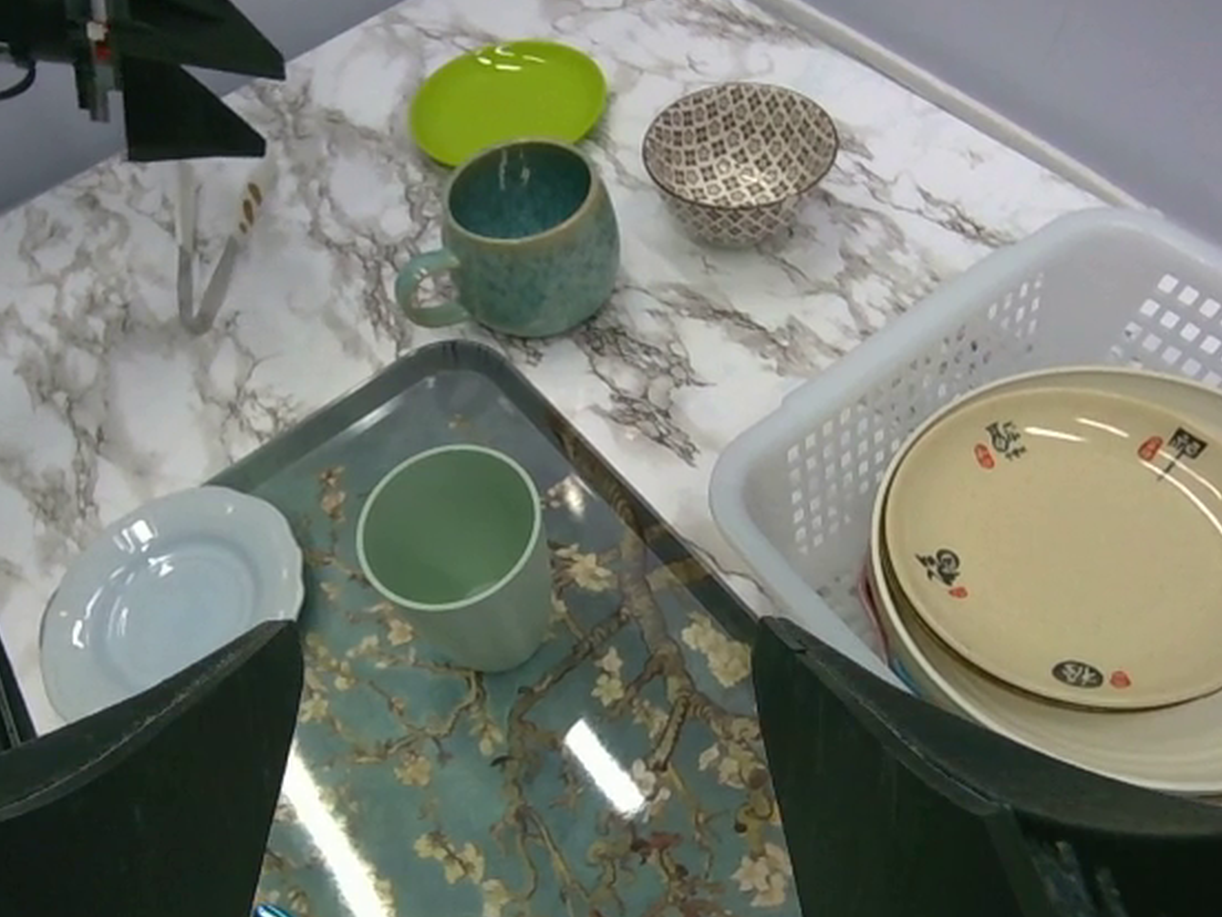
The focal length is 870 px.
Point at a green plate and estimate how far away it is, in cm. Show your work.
Pixel: (496, 94)
Opposite edges: (410, 117), (604, 79)
Apparent span = sqrt((604 - 410)**2 + (117 - 79)**2) = 198 px
Actual span ~ 15.0 cm
Distance from the camera = focal length * actual span / apparent span = 870 * 15.0 / 198 = 65.9 cm
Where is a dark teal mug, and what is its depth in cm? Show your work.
Pixel: (501, 220)
Opposite edges: (502, 331), (520, 142)
Apparent span = sqrt((520 - 502)**2 + (331 - 142)**2) = 190 px
Actual span ~ 11.6 cm
Distance from the camera = focal length * actual span / apparent span = 870 * 11.6 / 190 = 53.1 cm
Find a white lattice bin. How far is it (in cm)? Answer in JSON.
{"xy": [1107, 286], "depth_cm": 41.5}
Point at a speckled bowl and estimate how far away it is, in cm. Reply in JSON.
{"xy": [738, 149], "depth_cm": 57.2}
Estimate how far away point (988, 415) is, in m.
0.399
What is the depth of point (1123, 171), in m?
0.555
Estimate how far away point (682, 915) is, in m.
0.373
